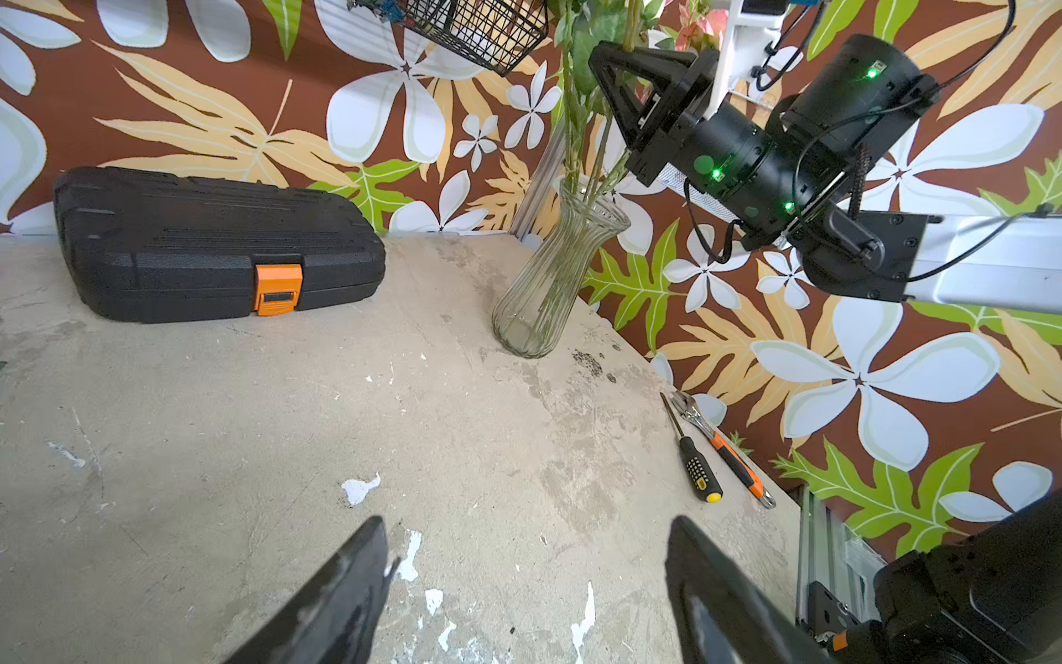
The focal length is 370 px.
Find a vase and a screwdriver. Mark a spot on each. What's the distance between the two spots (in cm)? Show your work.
Vase: at (532, 312), depth ≈ 49.4 cm
Screwdriver: at (706, 485), depth ≈ 47.6 cm
Difference across the image ≈ 30.4 cm
Depth difference = 49.4 − 47.6 = 1.8 cm
Distance = √(difference across the image² + depth difference²) = √(30.4² + 1.8²) = 30.5 cm
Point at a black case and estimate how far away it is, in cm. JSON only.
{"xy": [164, 240], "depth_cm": 29.7}
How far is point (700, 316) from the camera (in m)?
0.691
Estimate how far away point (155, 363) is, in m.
0.295
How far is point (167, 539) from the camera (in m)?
0.227
